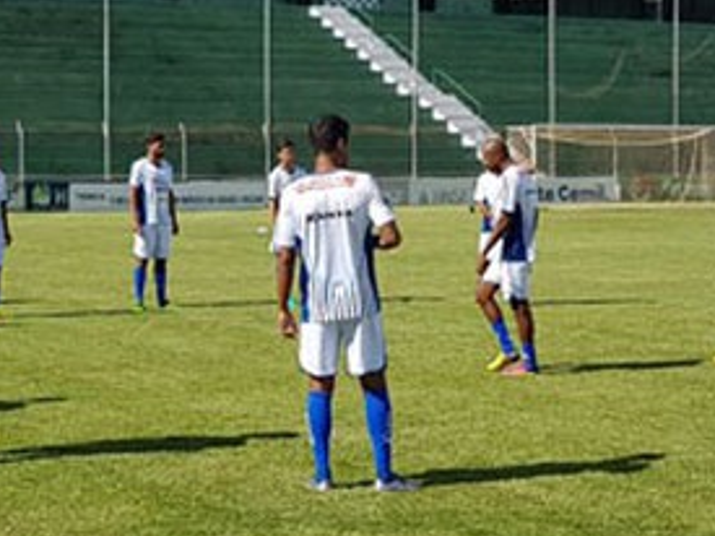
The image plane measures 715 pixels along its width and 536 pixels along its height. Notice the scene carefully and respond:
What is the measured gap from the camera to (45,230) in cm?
3904

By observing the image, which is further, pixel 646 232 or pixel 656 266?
pixel 646 232

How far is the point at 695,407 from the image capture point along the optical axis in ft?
39.2

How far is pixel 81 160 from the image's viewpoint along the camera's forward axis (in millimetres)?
51579

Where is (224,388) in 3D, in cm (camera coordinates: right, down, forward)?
(-104, 95, 1328)

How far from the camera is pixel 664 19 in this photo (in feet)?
247

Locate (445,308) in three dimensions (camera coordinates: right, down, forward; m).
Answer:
(1.05, 0.48, 19.73)

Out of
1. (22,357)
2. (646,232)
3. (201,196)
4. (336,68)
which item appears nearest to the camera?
(22,357)

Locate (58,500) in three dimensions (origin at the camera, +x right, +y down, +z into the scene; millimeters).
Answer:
(-1579, 1233, 9022)

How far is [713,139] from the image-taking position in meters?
58.6

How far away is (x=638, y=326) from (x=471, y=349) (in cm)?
278

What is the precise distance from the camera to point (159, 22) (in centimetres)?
6234

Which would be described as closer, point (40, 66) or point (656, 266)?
point (656, 266)

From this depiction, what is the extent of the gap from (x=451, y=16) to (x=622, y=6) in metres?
10.9

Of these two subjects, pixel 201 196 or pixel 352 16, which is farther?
pixel 352 16

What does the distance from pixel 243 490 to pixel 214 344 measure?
7.21 meters

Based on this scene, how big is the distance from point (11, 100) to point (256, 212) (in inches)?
393

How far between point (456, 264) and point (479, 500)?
18.5m

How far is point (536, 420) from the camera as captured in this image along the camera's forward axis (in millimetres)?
11485

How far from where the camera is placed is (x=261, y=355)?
607 inches

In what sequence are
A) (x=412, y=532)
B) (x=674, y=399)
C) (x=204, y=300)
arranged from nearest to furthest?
1. (x=412, y=532)
2. (x=674, y=399)
3. (x=204, y=300)

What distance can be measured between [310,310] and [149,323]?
960 cm

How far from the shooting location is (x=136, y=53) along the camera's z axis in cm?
5960
